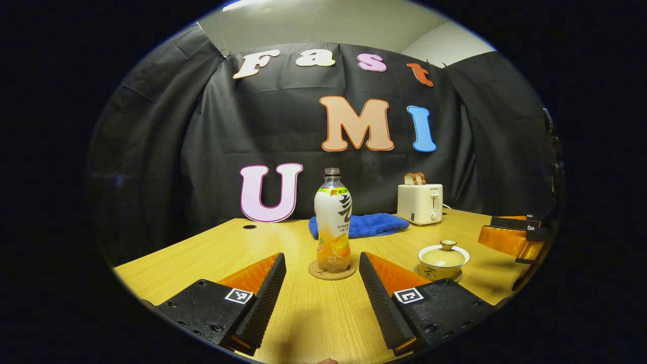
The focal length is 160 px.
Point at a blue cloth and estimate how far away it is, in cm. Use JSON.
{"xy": [378, 224], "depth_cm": 48.0}
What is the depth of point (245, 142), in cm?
67.0
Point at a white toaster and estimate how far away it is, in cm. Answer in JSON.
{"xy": [418, 196], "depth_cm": 48.4}
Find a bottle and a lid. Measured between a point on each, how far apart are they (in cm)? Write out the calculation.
Bottle: at (333, 201), depth ≈ 22.9 cm
Lid: at (443, 257), depth ≈ 16.3 cm
Difference across the image ≈ 18.4 cm
Depth difference = 22.9 − 16.3 = 6.6 cm
Total distance = √(difference across the image² + depth difference²) = √(18.4² + 6.6²) = 19.5 cm
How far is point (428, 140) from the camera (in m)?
0.700
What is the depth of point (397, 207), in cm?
66.7
